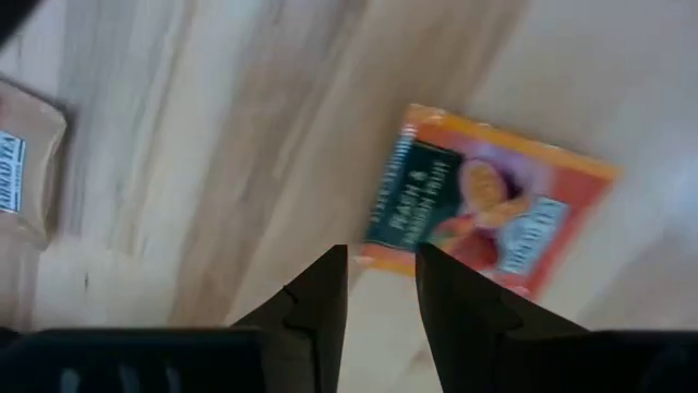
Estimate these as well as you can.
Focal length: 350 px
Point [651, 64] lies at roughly four inches from the camera.
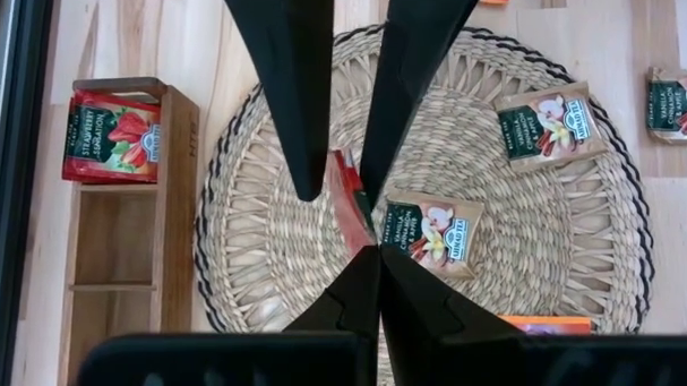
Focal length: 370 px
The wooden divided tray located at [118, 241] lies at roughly thirteen inches from the camera.
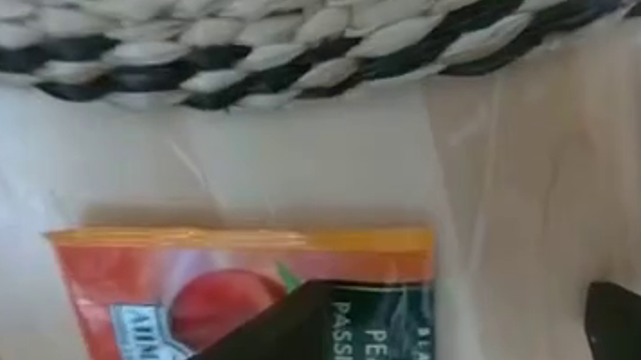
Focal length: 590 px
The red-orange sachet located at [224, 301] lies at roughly five inches from the camera.
